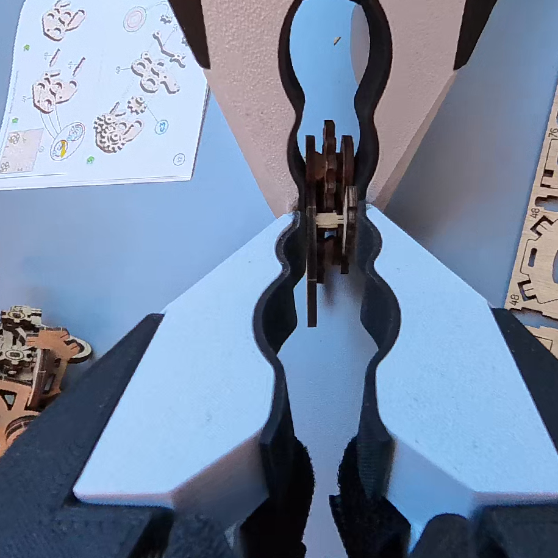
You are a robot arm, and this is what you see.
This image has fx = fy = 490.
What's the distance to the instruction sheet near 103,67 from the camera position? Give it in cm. 27.8
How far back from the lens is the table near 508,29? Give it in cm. 18.2
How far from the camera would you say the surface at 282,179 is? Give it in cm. 14.6
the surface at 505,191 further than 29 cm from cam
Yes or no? no
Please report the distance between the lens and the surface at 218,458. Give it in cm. 7.1
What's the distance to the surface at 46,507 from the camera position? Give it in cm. 6.8
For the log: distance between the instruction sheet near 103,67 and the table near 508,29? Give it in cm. 20.9
